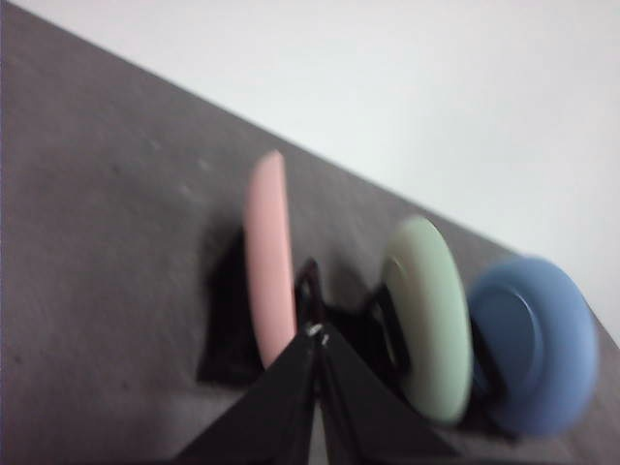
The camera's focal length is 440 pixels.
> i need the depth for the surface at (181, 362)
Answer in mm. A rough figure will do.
363 mm
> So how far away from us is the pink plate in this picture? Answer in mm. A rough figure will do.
278 mm
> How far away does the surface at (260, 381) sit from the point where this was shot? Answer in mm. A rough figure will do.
90 mm
